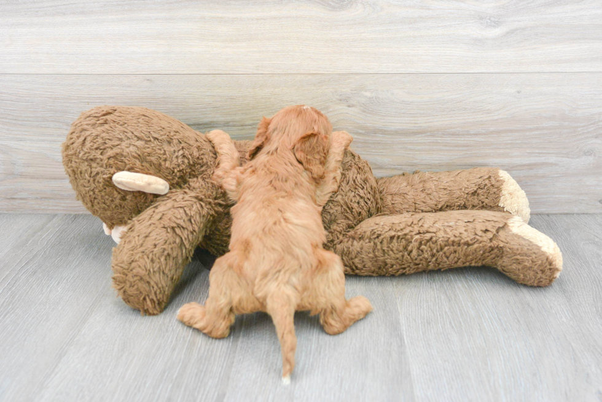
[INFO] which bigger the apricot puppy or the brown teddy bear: The brown teddy bear
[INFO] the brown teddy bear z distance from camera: 87 cm
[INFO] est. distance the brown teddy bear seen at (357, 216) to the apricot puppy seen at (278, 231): 17 cm
